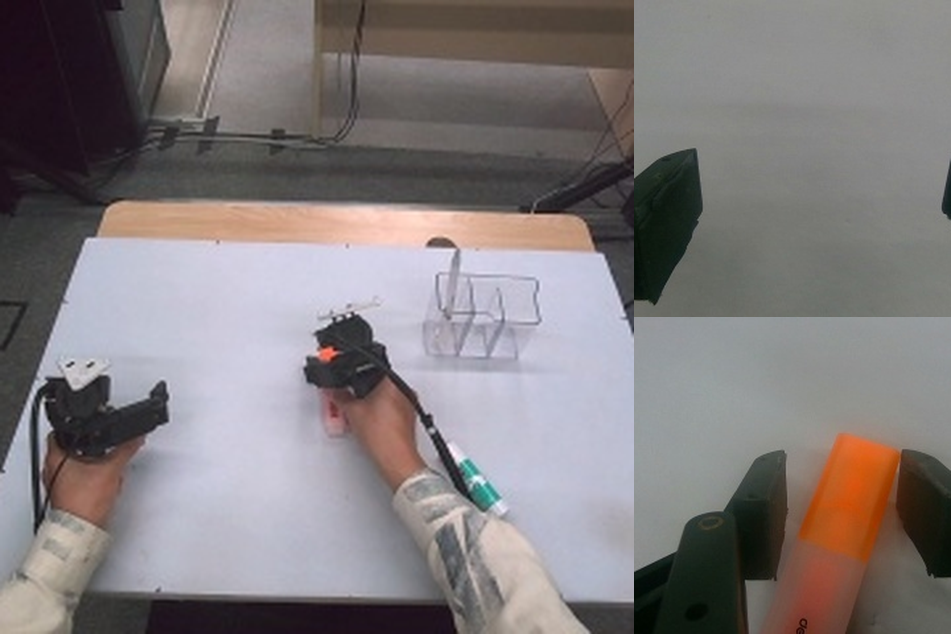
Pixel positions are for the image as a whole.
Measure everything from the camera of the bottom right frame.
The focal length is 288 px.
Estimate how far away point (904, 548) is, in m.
0.10
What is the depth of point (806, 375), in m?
0.13
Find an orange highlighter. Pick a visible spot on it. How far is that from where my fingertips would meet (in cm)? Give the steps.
Where the fingertips would meet: at (845, 497), depth ≈ 11.2 cm
Orange highlighter: at (843, 520), depth ≈ 9.1 cm
Ahead = object depth - fingertip depth = 9.1 - 11.2 = -2.1 cm
Right of the fingertips ≈ -0.2 cm
Down from the fingertips ≈ 0.6 cm
Straight-line distance = √(ahead² + right² + down²) = √((-2.1)² + (-0.2)² + 0.6²) = 2.2 cm
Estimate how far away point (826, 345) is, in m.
0.13
